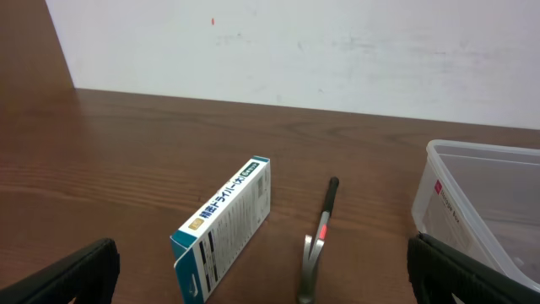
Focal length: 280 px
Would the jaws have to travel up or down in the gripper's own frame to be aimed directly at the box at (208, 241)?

down

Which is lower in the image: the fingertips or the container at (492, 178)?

the fingertips

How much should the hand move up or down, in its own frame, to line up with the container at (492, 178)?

down by 89 mm

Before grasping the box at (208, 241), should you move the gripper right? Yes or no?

no

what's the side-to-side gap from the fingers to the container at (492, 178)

right by 250 mm

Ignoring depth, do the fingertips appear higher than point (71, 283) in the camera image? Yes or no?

yes

